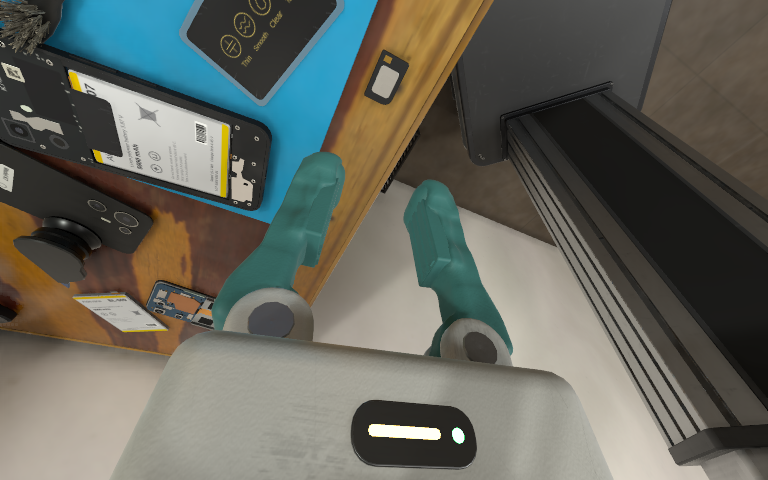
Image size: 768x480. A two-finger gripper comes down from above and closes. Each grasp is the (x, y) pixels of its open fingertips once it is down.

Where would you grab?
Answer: [[19, 231], [110, 244]]

